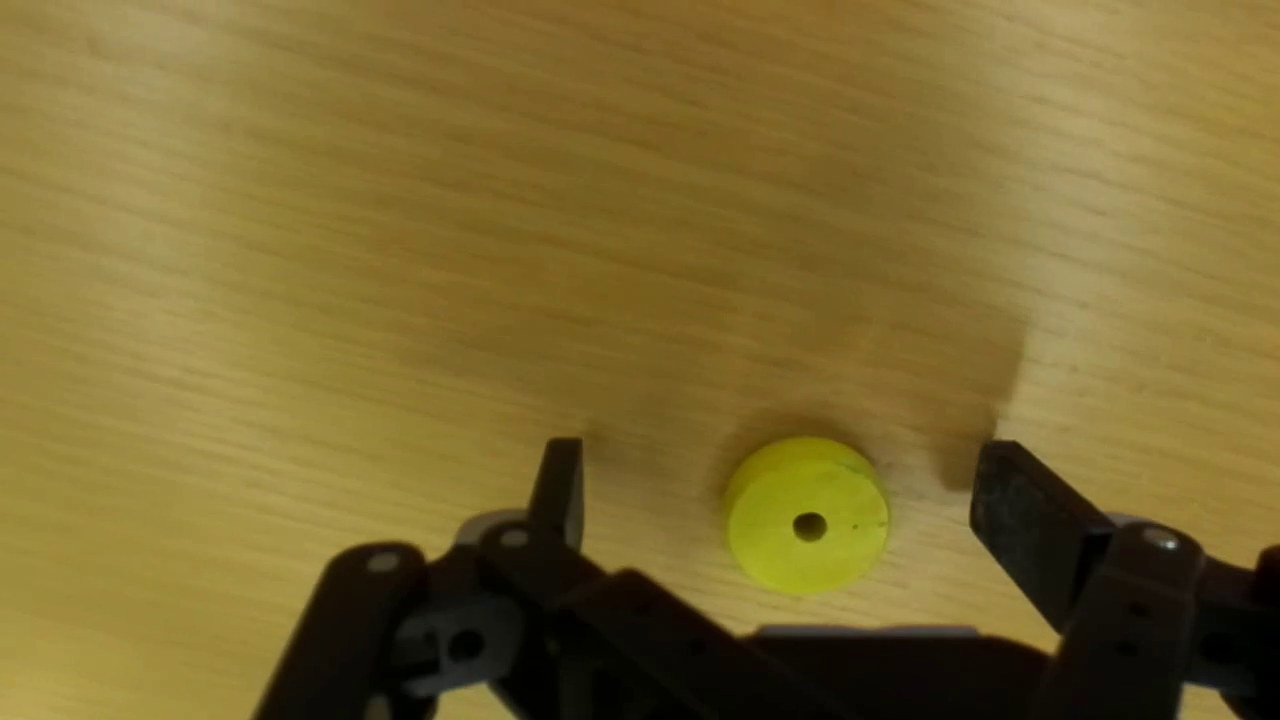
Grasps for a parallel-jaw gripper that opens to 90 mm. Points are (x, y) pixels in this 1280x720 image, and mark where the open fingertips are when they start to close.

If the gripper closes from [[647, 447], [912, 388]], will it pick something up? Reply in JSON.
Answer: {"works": false, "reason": "slips"}

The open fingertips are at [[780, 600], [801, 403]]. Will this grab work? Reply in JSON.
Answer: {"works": true}

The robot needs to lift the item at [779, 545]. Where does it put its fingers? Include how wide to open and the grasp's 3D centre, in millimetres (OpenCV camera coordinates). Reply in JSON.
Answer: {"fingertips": [[680, 538], [930, 477]], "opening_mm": 58, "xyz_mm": [37, 33, 168]}

